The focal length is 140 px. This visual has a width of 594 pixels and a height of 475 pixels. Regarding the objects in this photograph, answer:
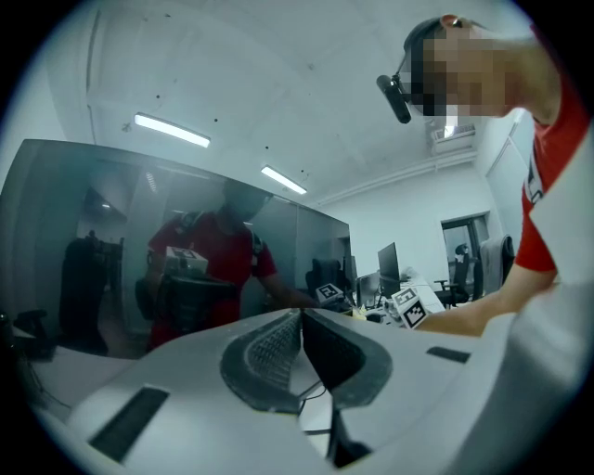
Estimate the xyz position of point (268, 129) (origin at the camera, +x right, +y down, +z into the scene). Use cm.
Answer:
(-54.6, -196.2, 213.8)

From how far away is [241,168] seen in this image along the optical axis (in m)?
2.90

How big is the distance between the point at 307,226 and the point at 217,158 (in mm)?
3280

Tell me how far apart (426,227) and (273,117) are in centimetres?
352.7

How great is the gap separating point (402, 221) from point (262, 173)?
3.38 m

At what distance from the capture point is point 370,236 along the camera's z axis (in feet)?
9.89

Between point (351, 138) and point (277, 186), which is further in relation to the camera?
point (277, 186)

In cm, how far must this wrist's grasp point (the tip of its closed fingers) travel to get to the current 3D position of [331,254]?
21.4

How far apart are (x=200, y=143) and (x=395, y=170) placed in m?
3.86

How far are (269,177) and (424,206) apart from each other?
3619 millimetres

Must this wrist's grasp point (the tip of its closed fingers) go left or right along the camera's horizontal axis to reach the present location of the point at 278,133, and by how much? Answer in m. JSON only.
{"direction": "left", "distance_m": 0.378}

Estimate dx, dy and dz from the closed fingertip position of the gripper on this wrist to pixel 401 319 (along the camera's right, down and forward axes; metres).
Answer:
(0.241, 0.147, 0.156)

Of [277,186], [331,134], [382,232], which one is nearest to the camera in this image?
[331,134]

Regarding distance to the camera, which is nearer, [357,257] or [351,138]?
[351,138]

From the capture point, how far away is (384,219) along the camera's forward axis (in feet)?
9.35

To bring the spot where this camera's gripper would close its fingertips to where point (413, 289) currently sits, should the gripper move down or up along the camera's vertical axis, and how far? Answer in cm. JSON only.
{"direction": "down", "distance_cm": 8.7}

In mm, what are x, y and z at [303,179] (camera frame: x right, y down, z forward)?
(135, -1550, 3569)

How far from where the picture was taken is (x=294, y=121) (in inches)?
80.11

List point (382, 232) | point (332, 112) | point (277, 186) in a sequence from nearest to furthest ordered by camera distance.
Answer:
point (332, 112), point (382, 232), point (277, 186)

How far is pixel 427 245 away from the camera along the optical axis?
7.150 ft

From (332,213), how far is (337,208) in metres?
0.20

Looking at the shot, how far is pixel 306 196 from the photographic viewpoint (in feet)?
14.06

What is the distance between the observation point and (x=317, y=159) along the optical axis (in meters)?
2.92

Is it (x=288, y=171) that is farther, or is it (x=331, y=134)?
(x=288, y=171)

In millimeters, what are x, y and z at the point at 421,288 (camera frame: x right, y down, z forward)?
(1431, 591, 1269)

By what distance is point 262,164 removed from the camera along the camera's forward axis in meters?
2.93

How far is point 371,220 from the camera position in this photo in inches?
119.62
